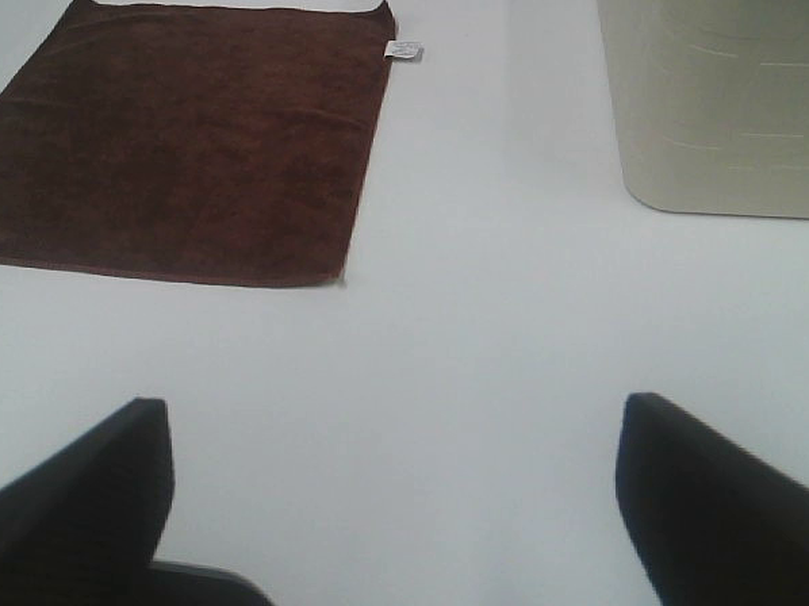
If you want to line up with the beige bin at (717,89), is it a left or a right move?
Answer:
right
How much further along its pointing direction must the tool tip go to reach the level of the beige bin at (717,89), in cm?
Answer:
29.1
